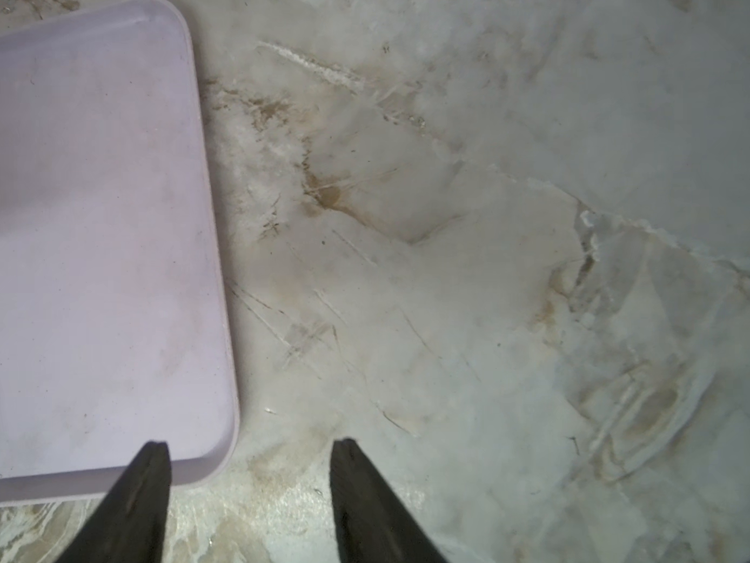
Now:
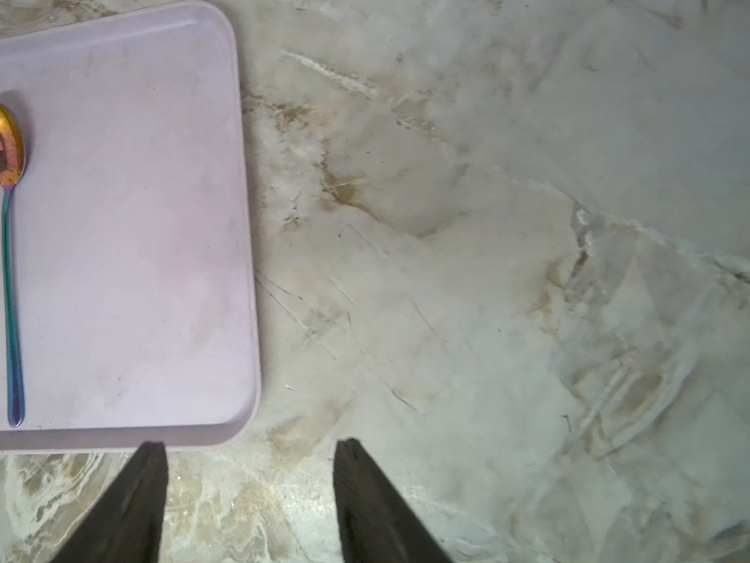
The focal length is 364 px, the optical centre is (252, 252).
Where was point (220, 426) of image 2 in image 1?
[197, 461]
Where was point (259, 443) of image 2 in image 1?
[238, 474]
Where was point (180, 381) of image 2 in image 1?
[151, 406]
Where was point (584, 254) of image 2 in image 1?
[589, 260]
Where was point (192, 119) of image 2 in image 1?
[161, 118]
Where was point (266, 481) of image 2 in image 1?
[247, 516]
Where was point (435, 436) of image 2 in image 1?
[431, 462]
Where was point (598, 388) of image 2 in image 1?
[608, 406]
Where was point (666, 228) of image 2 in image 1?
[678, 229]
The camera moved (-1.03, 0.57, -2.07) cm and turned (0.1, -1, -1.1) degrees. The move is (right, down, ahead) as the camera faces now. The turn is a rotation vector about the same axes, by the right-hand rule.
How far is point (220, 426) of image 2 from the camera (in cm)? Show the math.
In image 1: (197, 461)
Lens distortion: small, but non-square pixels can throw off triangulation
Estimated depth ≈ 22.6 cm
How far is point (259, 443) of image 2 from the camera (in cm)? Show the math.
In image 1: (238, 474)
Lens distortion: small, but non-square pixels can throw off triangulation
Estimated depth ≈ 22.3 cm
